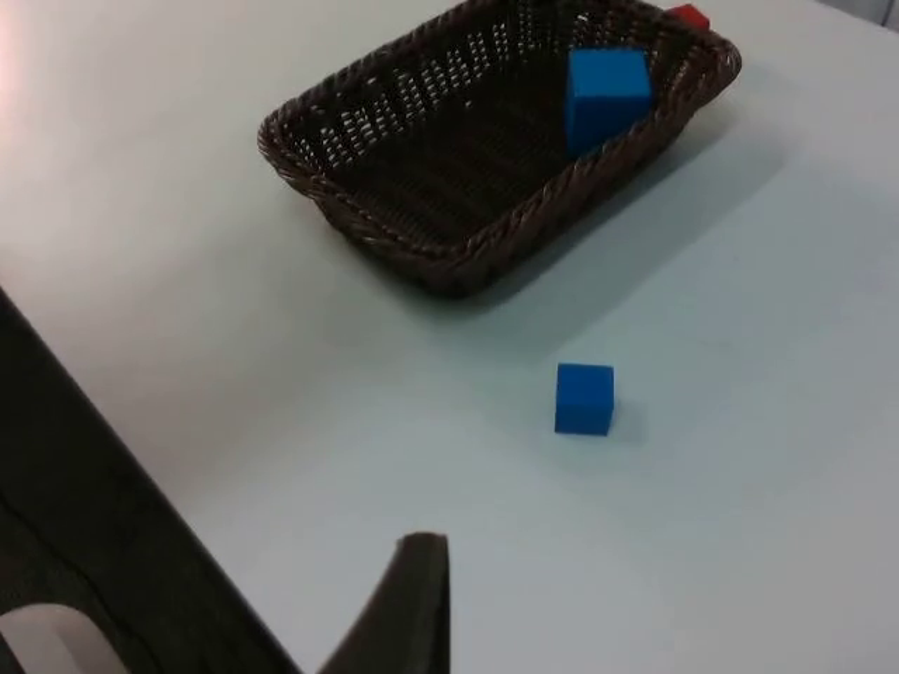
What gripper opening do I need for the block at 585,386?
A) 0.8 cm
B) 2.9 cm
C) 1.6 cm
B)
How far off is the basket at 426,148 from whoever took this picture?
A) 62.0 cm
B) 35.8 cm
A)
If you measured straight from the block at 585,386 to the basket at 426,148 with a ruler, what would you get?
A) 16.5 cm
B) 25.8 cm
B)
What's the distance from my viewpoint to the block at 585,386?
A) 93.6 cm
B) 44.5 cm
B)
